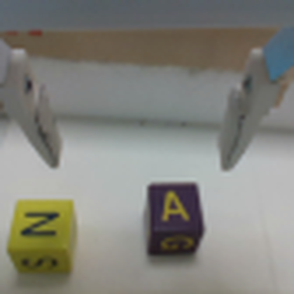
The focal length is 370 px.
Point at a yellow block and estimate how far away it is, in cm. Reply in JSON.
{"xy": [43, 239], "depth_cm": 22.2}
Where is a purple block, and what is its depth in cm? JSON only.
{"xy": [176, 222], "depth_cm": 23.7}
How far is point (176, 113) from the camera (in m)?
0.33
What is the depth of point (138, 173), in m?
0.30
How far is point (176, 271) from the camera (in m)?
0.26
